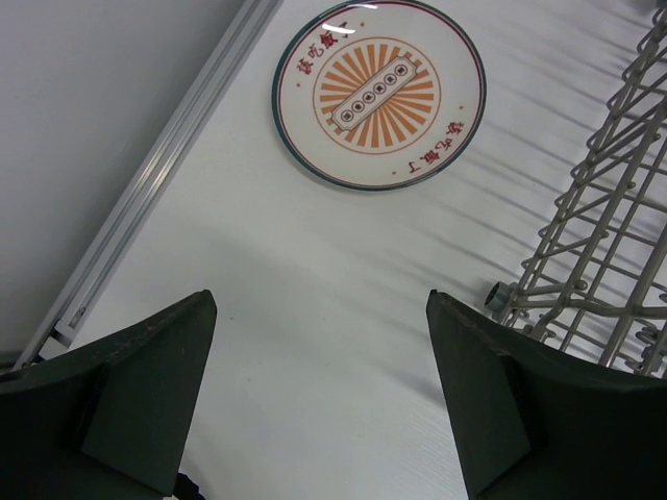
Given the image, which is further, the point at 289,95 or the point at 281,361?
the point at 289,95

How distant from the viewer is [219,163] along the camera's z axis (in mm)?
410

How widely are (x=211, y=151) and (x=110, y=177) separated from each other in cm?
16.3

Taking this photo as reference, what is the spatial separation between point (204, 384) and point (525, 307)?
28.3 centimetres

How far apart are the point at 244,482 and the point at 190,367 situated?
0.28 meters

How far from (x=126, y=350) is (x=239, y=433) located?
30.6cm

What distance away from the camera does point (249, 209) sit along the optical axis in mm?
398

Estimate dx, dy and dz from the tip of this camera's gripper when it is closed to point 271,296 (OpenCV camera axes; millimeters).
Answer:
(-55, 24, 231)

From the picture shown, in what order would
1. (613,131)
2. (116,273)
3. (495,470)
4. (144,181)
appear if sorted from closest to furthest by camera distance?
(495,470), (613,131), (116,273), (144,181)

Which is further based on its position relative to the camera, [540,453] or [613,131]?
[613,131]

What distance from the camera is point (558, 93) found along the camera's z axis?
1.260 ft

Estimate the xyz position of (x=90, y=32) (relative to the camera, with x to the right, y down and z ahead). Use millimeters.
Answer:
(-234, -206, 382)

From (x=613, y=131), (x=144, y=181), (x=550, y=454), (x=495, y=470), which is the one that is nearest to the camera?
(x=550, y=454)

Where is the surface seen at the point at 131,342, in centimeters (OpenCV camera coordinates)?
(-4.9, 2.2, 9.7)

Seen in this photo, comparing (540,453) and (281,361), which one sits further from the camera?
(281,361)

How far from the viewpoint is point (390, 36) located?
0.41 meters

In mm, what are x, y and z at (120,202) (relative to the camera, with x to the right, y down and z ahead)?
(-244, -54, 455)

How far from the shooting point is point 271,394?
36.4cm

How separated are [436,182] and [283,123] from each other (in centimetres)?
15.6

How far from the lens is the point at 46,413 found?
0.07m

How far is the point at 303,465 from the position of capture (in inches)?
13.79

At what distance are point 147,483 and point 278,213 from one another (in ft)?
1.02

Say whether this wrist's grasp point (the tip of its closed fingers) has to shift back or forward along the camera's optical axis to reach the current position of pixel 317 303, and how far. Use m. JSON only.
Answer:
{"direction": "forward", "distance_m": 0.225}

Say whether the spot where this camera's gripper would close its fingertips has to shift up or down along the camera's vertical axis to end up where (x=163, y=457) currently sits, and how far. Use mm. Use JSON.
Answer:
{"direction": "down", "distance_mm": 36}

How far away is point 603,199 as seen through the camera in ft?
1.10

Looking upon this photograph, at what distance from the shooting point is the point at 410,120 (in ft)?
1.28

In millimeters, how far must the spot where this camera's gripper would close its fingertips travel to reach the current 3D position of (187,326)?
47
